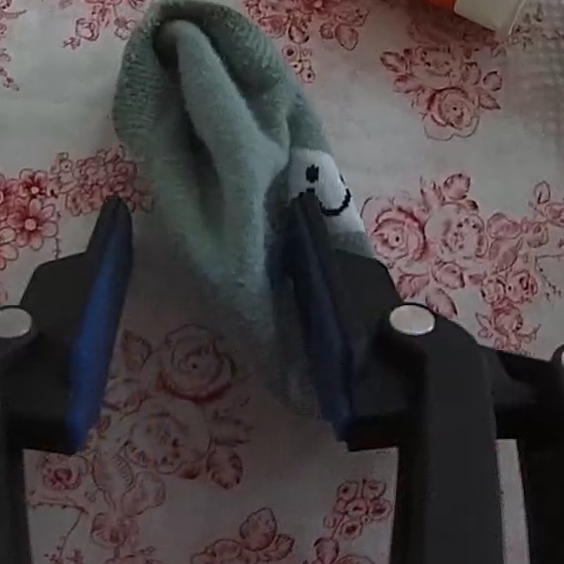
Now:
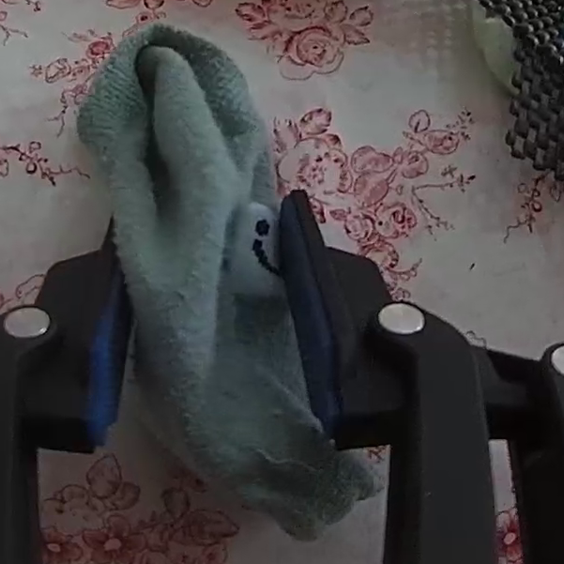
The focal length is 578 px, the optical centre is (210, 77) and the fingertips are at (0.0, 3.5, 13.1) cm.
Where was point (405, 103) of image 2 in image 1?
[531, 174]
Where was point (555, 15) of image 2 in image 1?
out of view
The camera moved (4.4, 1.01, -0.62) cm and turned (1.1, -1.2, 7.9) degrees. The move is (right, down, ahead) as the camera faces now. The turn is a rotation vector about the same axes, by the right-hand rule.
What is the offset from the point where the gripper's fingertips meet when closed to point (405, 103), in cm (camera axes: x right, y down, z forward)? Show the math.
In image 1: (531, 174)
Lens distortion: too large to triangulate
Depth ≈ 14.6 cm
Right of the camera ≈ 5.1 cm
Down from the camera ≈ 0.7 cm
Offset = (right, down, depth) − fingertips = (5.1, 0.7, 14.6) − (0.0, 3.5, 13.1) = (5.1, -2.8, 1.5) cm
Is that point where the fingertips would close? no
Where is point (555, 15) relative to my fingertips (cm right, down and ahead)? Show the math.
In image 1: out of view, so can't triangulate
Depth ≈ 14.0 cm
Right of the camera ≈ 9.6 cm
Down from the camera ≈ -1.7 cm
Offset = (right, down, depth) − fingertips = (9.6, -1.7, 14.0) − (0.0, 3.5, 13.1) = (9.6, -5.2, 0.9) cm
Is that point where the fingertips would close? no
